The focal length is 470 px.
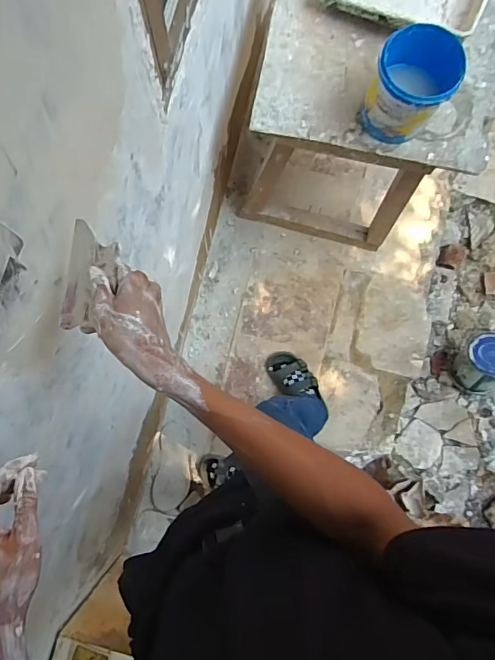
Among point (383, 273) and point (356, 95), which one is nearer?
point (356, 95)

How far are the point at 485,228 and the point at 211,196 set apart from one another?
3.487 feet

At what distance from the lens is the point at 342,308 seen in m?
1.598

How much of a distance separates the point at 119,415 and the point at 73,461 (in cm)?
21.3

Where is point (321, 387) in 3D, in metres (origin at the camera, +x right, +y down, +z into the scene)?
(0.241, 0.196, 1.567)

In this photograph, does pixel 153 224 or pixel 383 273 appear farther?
pixel 383 273

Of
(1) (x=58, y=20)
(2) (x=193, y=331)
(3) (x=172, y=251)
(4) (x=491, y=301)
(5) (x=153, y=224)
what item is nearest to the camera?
(1) (x=58, y=20)

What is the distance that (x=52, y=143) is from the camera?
481 millimetres

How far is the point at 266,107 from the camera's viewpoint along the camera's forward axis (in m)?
1.124

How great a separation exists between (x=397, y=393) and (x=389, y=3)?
105.3 centimetres

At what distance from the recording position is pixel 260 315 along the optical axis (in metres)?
1.580

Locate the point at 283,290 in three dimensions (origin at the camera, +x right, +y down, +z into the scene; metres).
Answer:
(0.113, -0.127, 1.599)

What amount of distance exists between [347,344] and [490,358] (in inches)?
17.46

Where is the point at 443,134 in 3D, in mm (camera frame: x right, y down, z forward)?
(434, -435, 1137)

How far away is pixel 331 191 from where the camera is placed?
5.409 feet

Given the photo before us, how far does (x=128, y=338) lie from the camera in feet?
1.351

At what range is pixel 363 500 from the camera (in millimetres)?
411

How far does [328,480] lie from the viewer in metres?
0.414

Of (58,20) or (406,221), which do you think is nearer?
(58,20)

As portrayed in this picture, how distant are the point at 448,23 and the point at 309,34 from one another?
31.8 cm

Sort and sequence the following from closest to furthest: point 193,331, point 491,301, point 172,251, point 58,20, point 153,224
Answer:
point 58,20
point 153,224
point 172,251
point 193,331
point 491,301

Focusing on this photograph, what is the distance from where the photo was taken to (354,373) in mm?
1570

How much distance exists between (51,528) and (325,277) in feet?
3.852
